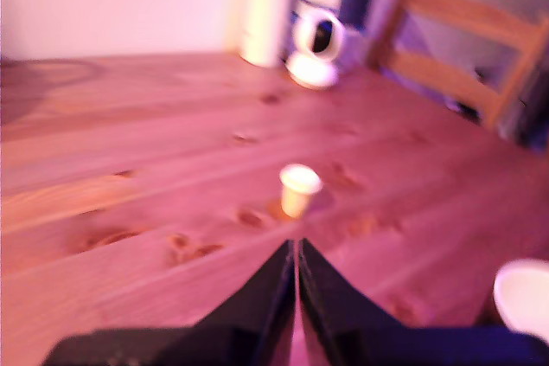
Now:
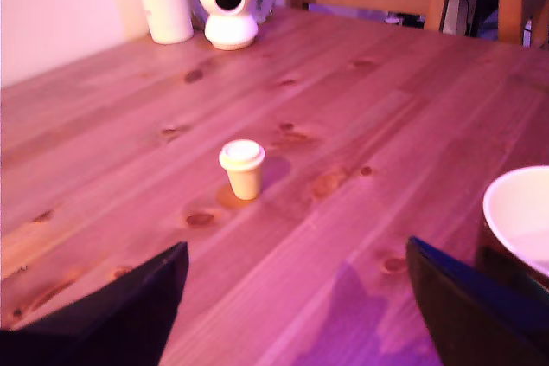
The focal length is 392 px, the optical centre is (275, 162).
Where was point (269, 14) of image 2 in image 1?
[351, 69]
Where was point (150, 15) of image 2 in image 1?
[249, 36]
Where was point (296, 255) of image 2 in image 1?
hidden
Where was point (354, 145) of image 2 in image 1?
[392, 204]
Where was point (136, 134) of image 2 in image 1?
[211, 132]
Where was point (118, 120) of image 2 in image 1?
[199, 115]
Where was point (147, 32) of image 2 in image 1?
[236, 48]
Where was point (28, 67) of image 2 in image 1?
[136, 47]
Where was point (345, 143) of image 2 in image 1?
[385, 199]
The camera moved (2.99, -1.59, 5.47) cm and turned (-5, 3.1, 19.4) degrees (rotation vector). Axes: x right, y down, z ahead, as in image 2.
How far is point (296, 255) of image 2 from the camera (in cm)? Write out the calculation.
Match in image 1: hidden, so can't triangulate
Estimated depth ≈ 27.5 cm
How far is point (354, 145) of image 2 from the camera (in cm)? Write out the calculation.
Match in image 1: (392, 204)
Lens distortion: small
Corrected for the turn = (392, 204) rotated by (5, -3.1, -19.4) degrees = (371, 133)
Disparity in x = 371 − 354 = 17 px
Pixels from centre = 371 − 275 = 96 px
Depth = (focal length × move right − pixels from centre × move ahead) / disparity = (392 × 2.99 − 96 × 5.47) / 17 = (1172.08 − 525.12) / 17 = 646.96 / 17 = 38.1 cm
